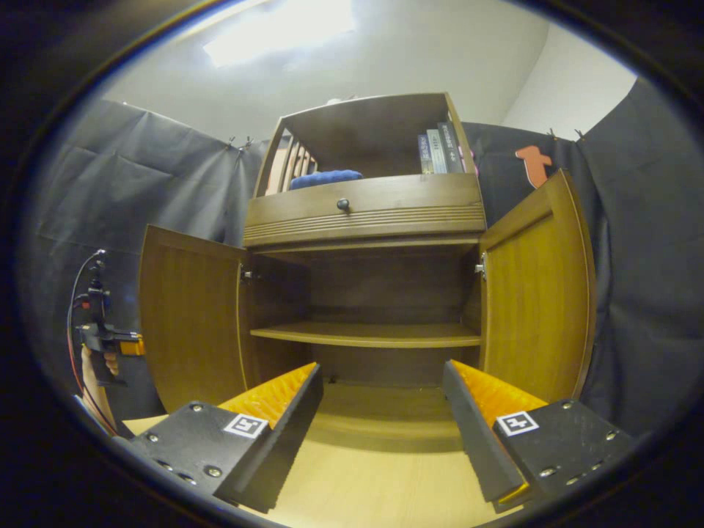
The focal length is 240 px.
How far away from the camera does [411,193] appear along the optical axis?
1.468ft

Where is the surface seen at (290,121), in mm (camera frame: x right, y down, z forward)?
(-255, -615, 729)

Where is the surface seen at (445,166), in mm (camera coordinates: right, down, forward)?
(247, -308, 557)

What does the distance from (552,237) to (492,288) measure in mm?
206

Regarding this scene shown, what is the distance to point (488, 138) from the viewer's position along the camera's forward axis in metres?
0.823

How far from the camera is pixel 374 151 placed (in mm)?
900

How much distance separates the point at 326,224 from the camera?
487 millimetres

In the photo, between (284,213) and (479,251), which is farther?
(284,213)

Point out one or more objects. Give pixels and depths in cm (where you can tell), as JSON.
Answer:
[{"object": "bare inner shelf", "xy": [367, 334]}, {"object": "brown wooden shoe cabinet", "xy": [363, 219], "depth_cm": 46.6}, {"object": "table", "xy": [367, 484]}]

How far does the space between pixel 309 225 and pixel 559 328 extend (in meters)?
0.479

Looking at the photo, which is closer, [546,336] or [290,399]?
[290,399]

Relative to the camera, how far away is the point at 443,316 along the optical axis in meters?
0.722

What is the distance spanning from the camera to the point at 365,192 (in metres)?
0.479

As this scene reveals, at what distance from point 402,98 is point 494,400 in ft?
2.877

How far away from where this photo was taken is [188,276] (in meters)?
0.402

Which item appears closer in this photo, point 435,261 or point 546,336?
point 546,336

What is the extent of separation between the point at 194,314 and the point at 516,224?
593mm

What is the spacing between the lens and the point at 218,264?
1.579 ft
